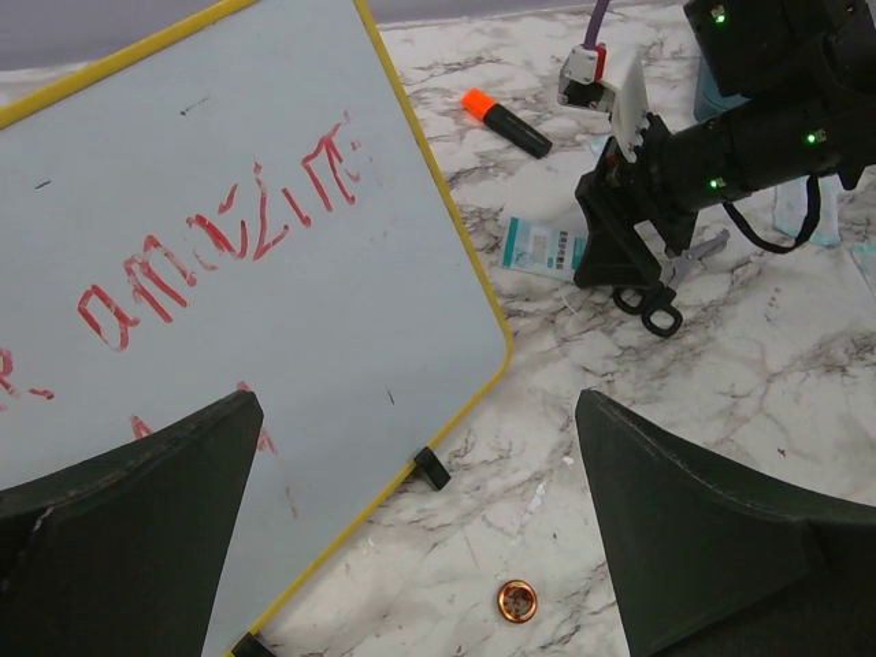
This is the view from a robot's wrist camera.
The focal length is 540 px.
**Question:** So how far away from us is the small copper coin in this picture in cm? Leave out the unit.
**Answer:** 34.8

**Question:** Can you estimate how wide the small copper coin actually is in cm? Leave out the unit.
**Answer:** 2.6

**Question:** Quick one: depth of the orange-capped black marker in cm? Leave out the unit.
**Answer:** 54.3

